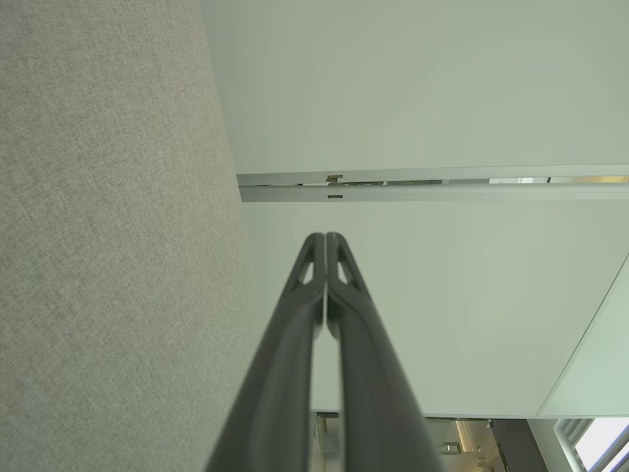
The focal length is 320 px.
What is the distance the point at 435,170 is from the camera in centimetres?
70.5

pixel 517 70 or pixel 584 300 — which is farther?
pixel 584 300

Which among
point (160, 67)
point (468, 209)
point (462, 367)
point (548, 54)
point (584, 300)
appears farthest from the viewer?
point (462, 367)

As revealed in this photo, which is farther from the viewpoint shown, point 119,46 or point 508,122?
point 508,122

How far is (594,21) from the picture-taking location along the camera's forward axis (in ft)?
1.723

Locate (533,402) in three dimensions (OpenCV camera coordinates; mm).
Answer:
(828, 630, 1185)

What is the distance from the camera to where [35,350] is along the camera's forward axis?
0.154 metres

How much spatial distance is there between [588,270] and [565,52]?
22.80 inches

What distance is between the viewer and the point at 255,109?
65.6cm

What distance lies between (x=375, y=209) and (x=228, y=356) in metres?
0.510

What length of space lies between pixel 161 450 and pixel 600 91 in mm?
882

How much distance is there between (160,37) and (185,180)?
11.9 centimetres

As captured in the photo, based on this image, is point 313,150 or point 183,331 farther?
point 313,150

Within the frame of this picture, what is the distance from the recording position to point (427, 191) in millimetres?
739

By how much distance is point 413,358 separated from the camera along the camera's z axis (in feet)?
3.485

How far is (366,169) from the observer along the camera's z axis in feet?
2.347

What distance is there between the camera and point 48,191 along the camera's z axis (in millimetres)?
160

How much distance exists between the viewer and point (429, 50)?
0.579m

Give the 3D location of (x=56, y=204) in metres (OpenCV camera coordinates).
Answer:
(-0.135, -0.017, 0.164)

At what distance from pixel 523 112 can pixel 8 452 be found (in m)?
0.824

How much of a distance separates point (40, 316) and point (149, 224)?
97mm

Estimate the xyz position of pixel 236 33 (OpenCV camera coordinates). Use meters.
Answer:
(-0.144, -0.380, 0.582)

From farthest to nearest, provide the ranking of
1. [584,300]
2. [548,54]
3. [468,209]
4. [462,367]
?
[462,367] > [584,300] > [468,209] > [548,54]
